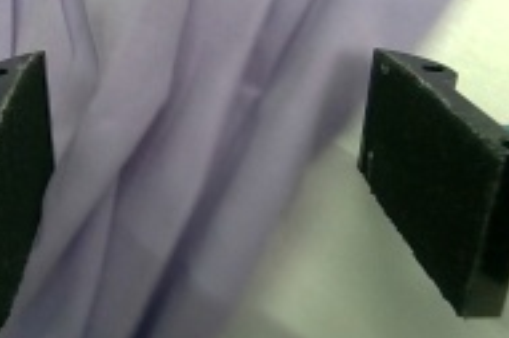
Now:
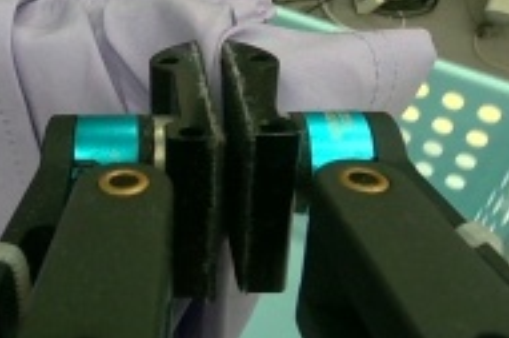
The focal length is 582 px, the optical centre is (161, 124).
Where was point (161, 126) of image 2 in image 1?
moved
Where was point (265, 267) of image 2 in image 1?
on the gripper
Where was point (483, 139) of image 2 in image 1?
out of view
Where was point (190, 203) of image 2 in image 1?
on the gripper
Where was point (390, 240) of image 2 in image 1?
on the gripper
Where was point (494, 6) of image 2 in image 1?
out of view
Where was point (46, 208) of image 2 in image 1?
on the gripper
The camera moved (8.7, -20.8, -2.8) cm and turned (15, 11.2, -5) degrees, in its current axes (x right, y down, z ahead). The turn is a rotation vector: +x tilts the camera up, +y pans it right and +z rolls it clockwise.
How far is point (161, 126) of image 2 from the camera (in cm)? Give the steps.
In image 1: it moved, so can't triangulate
Depth by eye ≈ 9.2 cm
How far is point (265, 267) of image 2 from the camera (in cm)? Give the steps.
In image 1: it moves with the camera, so can't triangulate
Depth by eye ≈ 8.9 cm
